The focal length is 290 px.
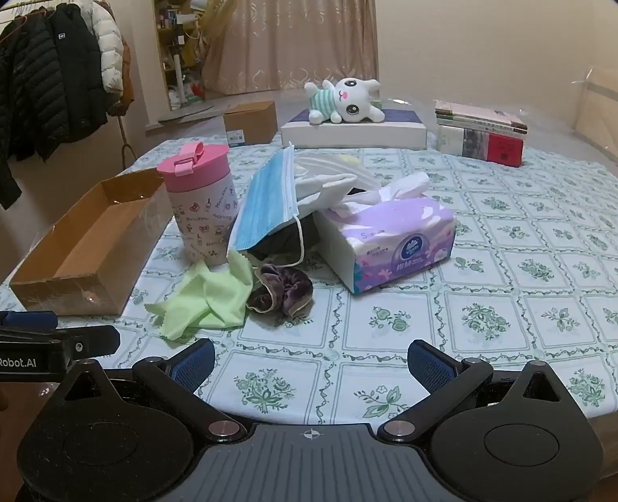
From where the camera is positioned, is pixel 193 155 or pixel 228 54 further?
pixel 228 54

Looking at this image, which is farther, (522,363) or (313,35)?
(313,35)

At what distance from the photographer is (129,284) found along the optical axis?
335 millimetres

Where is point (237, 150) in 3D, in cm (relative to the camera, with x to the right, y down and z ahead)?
(-19.3, -27.4, 76.5)

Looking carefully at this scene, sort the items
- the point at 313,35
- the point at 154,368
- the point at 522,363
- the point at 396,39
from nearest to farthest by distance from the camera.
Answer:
the point at 154,368, the point at 522,363, the point at 396,39, the point at 313,35

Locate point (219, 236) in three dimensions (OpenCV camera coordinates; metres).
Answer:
(-0.109, -0.018, 0.357)

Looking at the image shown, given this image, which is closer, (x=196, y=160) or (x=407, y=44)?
(x=196, y=160)

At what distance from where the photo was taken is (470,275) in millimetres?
307

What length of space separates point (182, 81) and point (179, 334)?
1950 mm

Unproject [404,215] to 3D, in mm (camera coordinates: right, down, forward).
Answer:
(96, -37, 294)

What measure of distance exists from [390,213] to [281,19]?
2.290 m

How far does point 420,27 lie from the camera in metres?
1.113

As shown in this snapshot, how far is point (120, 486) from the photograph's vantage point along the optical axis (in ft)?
0.101

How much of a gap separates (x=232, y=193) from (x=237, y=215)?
0.100 ft

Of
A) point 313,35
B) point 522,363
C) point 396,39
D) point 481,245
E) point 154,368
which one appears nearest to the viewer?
point 154,368

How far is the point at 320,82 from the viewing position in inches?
80.82

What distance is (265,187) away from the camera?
367 mm

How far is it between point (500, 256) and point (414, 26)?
1408mm

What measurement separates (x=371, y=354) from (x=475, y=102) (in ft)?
5.224

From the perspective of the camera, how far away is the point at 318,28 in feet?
5.870

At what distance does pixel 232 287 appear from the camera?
0.303m

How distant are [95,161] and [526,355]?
1.999m

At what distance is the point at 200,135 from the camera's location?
972 millimetres
